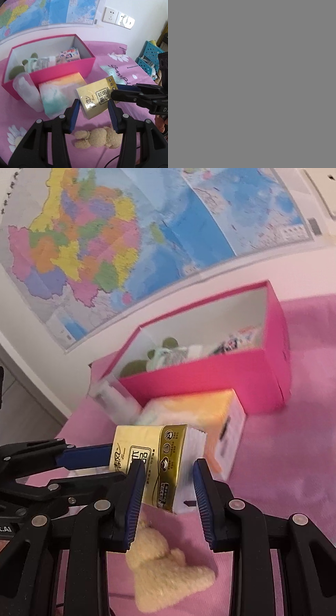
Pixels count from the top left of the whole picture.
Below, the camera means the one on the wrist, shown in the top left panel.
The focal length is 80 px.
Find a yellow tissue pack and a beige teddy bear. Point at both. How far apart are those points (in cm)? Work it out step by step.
Yellow tissue pack: pixel (94, 101), depth ≈ 11.6 cm
Beige teddy bear: pixel (98, 138), depth ≈ 13.9 cm
Offset across the image ≈ 9.4 cm
Depth offset = 13.9 - 11.6 = 2.3 cm
Distance = sqrt(offset across the image^2 + depth offset^2) = sqrt(9.4^2 + 2.3^2) = 9.7 cm
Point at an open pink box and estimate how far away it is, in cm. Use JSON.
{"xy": [66, 67], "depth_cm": 18.8}
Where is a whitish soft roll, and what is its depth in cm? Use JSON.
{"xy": [27, 90], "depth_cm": 11.3}
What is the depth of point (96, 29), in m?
0.34
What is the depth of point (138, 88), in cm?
15.2
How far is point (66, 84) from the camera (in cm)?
18.7
